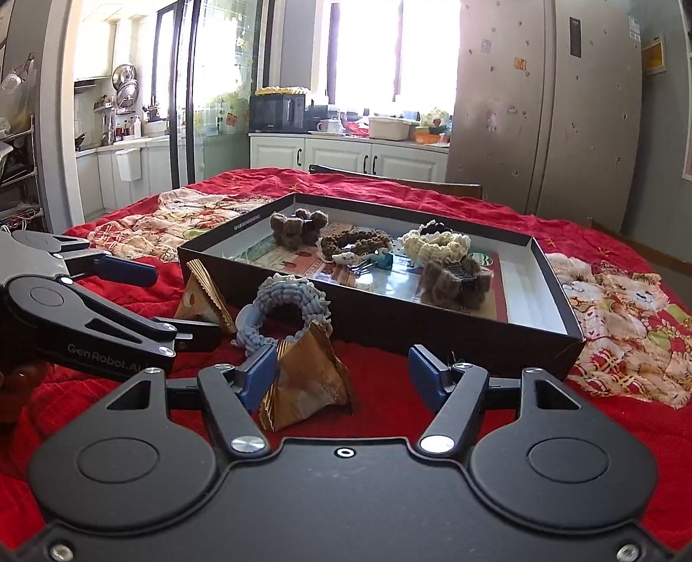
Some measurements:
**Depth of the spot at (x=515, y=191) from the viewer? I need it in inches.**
approx. 49.2 inches

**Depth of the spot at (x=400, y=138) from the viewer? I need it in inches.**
approx. 71.5 inches

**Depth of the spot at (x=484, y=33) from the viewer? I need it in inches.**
approx. 39.5 inches

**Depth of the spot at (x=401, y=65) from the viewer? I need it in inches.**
approx. 75.4 inches

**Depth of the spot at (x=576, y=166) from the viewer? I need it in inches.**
approx. 42.7 inches

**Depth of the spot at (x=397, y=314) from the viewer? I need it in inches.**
approx. 7.8 inches

